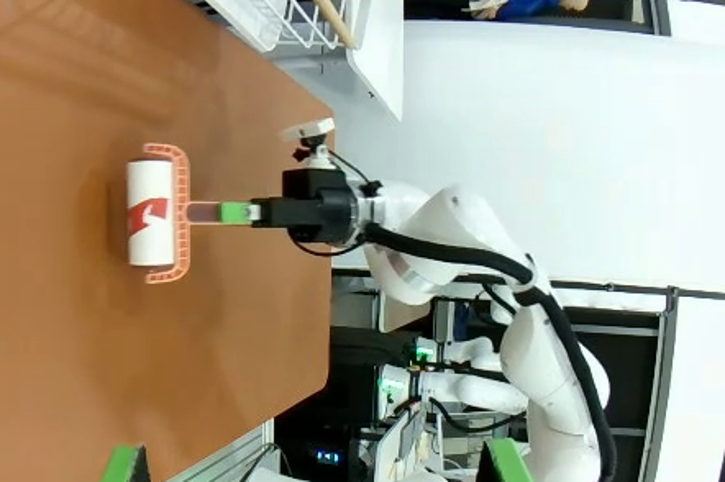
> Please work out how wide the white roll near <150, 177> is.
roughly 0.042 m
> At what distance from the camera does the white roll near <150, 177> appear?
roughly 0.536 m
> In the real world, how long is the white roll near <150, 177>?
roughly 0.097 m
